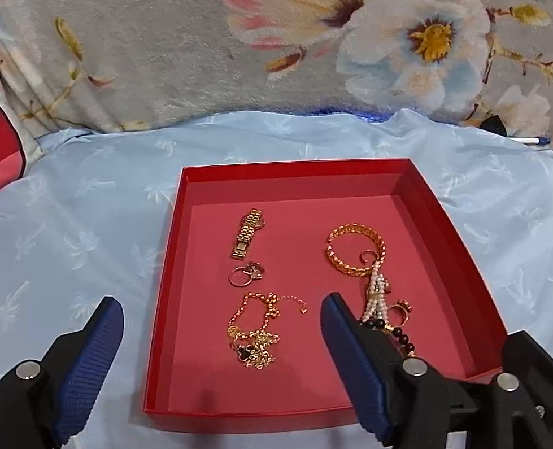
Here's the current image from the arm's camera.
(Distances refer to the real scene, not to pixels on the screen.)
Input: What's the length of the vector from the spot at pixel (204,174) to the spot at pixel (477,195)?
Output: 0.314m
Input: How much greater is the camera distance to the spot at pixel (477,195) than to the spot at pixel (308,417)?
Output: 0.189m
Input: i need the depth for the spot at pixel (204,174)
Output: 0.339m
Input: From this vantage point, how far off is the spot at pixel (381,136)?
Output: 0.408m
